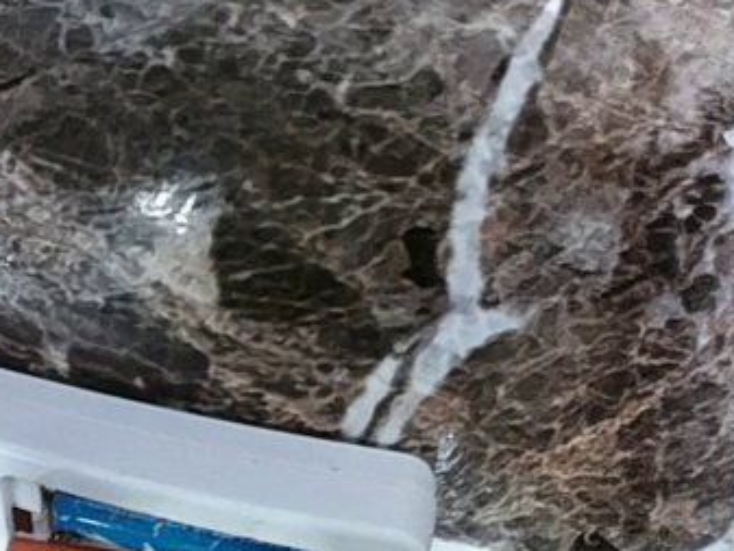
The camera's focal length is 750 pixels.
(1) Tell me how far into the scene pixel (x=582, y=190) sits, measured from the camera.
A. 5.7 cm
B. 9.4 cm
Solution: B.
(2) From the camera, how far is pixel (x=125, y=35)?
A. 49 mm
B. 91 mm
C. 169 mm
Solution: B.
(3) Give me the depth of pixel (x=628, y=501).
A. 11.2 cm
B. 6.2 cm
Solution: A.
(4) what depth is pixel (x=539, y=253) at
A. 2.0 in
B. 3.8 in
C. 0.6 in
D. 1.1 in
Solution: B.
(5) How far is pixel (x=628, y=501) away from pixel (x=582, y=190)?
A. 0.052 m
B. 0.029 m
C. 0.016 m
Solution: A.
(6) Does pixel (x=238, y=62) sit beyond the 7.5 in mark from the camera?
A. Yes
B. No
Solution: B.
